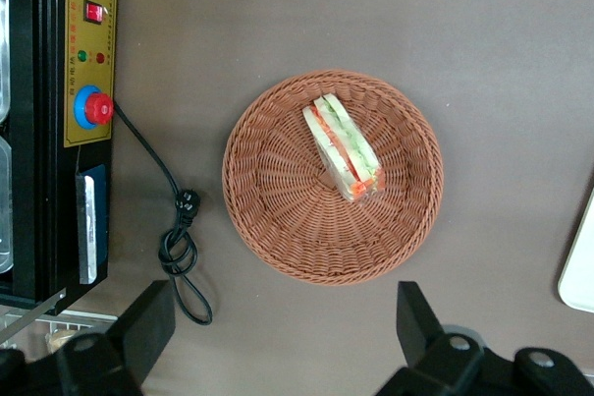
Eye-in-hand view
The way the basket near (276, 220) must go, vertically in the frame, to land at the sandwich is up.
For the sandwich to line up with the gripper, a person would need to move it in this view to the left.
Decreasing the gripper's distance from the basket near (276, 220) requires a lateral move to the left.
